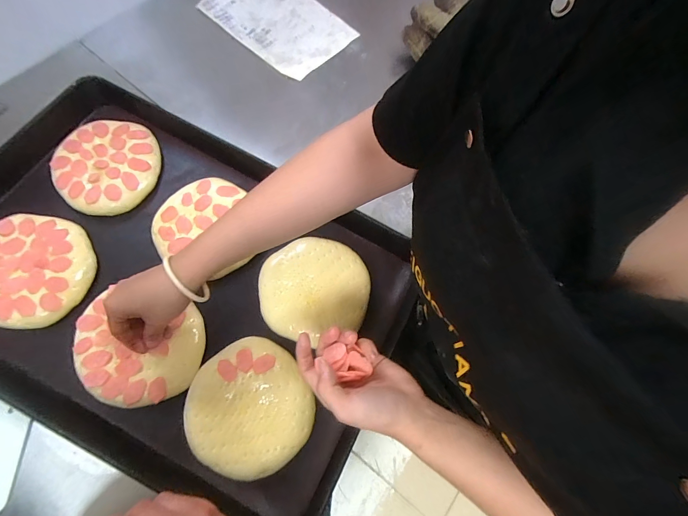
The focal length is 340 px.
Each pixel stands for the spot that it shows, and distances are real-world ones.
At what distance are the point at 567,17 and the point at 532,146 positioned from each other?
0.06 metres

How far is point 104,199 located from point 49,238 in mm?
83

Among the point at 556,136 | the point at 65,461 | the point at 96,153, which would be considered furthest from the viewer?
the point at 96,153

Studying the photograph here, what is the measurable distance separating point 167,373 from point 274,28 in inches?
24.90

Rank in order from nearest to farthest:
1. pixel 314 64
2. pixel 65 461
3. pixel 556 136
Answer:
pixel 556 136
pixel 65 461
pixel 314 64

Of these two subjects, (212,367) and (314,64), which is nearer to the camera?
(212,367)

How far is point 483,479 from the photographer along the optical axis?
0.27m

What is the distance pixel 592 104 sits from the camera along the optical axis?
16.7 cm

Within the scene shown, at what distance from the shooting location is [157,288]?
0.34 m

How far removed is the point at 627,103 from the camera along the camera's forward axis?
0.15 meters

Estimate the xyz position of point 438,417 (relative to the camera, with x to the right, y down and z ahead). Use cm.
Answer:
(8.3, 14.0, 29.4)

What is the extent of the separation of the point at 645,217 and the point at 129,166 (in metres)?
0.58

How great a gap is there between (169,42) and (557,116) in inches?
26.26

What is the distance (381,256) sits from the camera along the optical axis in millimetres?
503

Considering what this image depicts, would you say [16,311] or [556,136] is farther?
[16,311]

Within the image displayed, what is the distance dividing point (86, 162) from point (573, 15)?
582 millimetres

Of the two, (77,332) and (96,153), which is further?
(96,153)

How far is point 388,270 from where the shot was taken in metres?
0.49

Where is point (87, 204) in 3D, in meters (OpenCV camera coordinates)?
(-0.357, -0.074, 0.467)

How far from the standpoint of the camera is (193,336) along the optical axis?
0.44m

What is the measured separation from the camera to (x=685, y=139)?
140 millimetres

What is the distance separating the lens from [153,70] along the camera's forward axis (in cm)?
57.0

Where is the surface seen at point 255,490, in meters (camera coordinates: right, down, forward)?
(-0.104, 0.274, 0.395)
